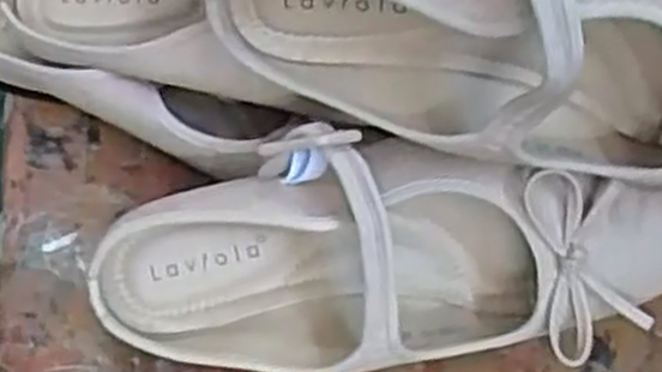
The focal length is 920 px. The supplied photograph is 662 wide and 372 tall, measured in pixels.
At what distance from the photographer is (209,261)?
371 millimetres

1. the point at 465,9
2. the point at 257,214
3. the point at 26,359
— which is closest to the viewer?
the point at 465,9

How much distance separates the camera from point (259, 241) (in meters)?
0.374

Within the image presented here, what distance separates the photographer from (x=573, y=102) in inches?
14.00

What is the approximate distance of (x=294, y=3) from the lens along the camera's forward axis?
13.33 inches

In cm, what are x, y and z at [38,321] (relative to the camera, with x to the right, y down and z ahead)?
(-12.4, 5.7, 38.3)

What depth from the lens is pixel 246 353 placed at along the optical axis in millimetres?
356

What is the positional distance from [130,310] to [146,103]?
0.086 m

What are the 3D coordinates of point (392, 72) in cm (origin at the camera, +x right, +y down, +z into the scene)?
(2.3, -4.3, 35.3)

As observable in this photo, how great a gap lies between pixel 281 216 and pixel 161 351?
0.249 ft

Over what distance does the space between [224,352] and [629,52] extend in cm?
18.8

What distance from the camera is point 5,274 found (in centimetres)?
39.3

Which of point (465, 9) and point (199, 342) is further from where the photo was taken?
point (199, 342)

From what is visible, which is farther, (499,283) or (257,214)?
(499,283)

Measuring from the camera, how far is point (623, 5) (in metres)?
0.302

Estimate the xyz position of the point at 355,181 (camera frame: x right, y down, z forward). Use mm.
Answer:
(9, -1, 330)

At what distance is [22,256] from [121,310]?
0.064m

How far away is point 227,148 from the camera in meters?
0.388

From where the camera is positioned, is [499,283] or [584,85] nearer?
[584,85]

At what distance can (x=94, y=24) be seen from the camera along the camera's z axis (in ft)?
1.346

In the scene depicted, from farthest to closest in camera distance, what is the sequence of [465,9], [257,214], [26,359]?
[26,359] → [257,214] → [465,9]

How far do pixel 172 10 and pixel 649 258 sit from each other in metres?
0.225

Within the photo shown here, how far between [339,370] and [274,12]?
5.31 inches
